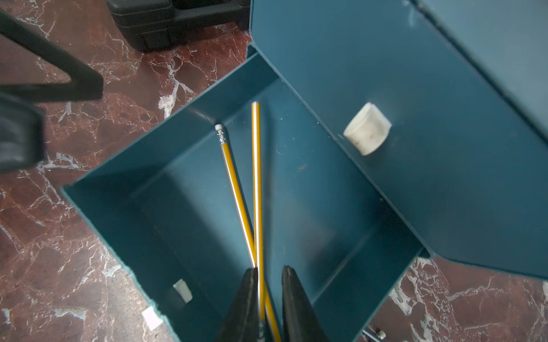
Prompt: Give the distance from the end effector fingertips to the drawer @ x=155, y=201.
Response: The drawer @ x=155, y=201 is 13.1 cm away.

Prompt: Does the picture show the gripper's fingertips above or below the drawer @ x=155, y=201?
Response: The gripper's fingertips appear below the drawer @ x=155, y=201 in the picture.

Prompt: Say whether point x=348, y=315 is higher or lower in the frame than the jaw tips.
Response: In the frame, point x=348, y=315 appears lower than the jaw tips.

